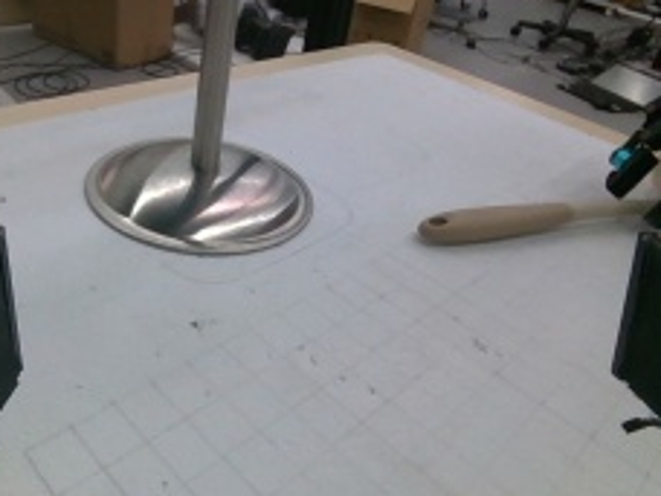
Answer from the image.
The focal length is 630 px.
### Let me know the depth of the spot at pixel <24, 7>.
It's roughly 235.4 centimetres from the lens.

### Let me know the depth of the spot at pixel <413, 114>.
It's roughly 61.5 centimetres from the lens.

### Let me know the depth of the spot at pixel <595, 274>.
It's roughly 42.9 centimetres from the lens.

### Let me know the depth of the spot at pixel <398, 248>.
It's roughly 40.3 centimetres from the lens.

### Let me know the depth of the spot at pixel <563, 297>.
It's roughly 39.7 centimetres from the lens.

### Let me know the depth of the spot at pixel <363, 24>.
It's roughly 270.8 centimetres from the lens.

